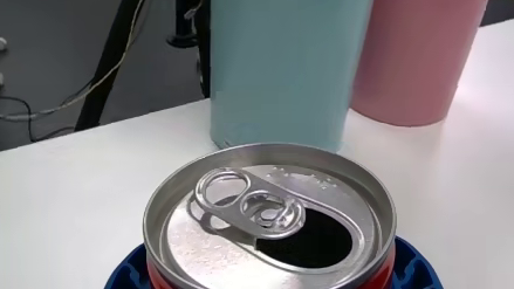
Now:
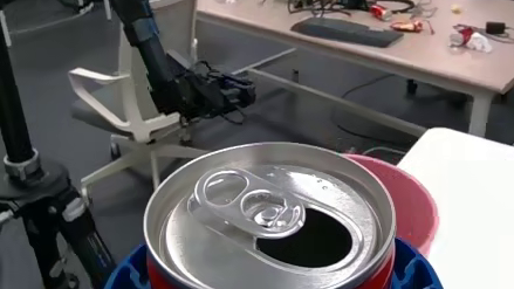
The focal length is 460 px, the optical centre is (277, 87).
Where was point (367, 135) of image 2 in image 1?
hidden
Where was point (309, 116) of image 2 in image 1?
hidden
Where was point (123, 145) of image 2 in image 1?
hidden
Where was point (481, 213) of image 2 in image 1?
out of view
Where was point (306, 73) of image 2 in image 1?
hidden
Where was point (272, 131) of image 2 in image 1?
hidden
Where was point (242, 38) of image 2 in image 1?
out of view
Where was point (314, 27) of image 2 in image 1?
out of view
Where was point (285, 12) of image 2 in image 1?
out of view
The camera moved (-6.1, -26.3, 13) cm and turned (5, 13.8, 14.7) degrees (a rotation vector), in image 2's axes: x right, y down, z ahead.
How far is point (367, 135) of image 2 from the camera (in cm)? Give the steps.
Same point in image 1: hidden, so can't triangulate
Depth by eye ≈ 255.6 cm
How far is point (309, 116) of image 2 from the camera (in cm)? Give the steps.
Same point in image 1: hidden, so can't triangulate
Depth by eye ≈ 279.5 cm
